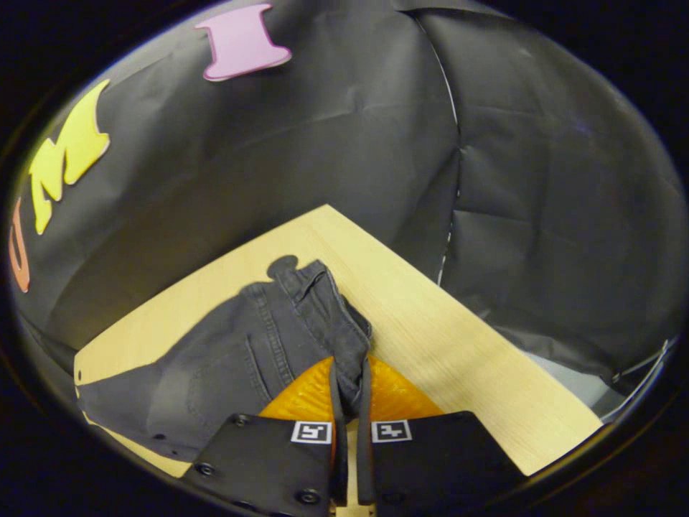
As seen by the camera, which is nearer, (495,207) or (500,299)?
(495,207)

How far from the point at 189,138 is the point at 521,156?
0.686m

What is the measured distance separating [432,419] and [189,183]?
430 mm

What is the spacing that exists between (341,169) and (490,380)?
445 mm

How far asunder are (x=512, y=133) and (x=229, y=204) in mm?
644

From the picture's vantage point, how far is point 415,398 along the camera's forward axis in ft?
0.272

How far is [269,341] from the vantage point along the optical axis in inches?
7.90

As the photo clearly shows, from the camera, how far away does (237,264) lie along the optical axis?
35.1cm

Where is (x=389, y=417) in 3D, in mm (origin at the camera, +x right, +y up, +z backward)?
(18, -72, -70)

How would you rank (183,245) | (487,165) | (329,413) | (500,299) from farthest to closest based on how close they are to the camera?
1. (500,299)
2. (487,165)
3. (183,245)
4. (329,413)

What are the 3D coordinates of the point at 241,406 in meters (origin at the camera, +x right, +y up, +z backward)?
(-0.091, -0.144, -0.146)

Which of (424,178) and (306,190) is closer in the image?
(306,190)

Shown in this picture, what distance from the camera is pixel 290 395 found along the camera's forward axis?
8.9cm

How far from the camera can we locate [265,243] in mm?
379

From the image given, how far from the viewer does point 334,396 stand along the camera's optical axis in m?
0.090

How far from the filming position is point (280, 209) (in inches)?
16.54

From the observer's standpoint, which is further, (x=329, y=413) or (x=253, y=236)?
(x=253, y=236)

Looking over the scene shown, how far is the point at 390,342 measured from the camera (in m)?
0.183

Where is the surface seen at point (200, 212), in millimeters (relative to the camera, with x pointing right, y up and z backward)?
(-252, 92, -340)

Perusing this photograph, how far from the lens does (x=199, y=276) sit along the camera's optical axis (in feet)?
1.170

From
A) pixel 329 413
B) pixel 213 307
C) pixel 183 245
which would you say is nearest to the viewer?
pixel 329 413

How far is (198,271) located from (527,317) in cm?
97.9

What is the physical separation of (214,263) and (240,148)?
236mm
